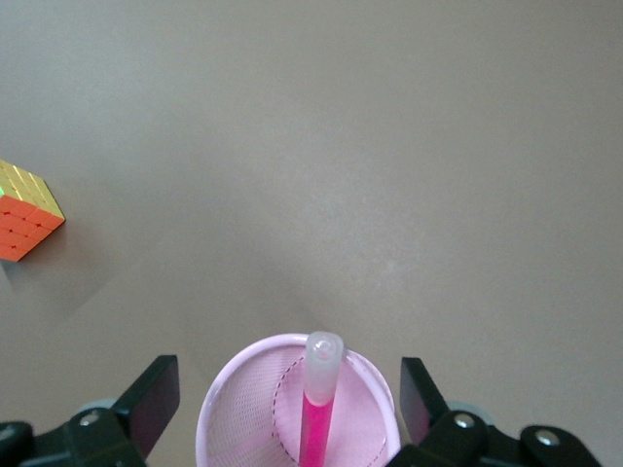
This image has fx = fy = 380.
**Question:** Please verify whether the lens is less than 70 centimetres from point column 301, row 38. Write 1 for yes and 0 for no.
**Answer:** 1

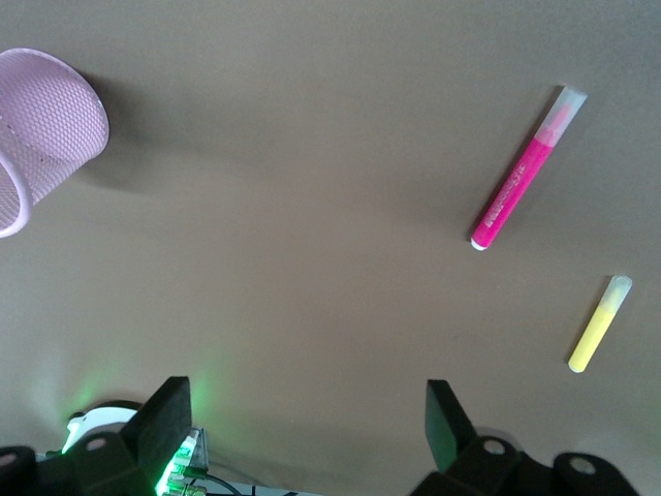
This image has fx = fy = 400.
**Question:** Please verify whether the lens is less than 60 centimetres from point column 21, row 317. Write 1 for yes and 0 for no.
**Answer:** 1

